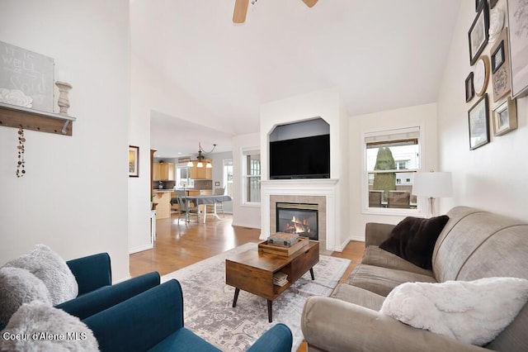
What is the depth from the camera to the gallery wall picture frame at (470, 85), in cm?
208.0
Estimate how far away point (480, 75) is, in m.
1.777
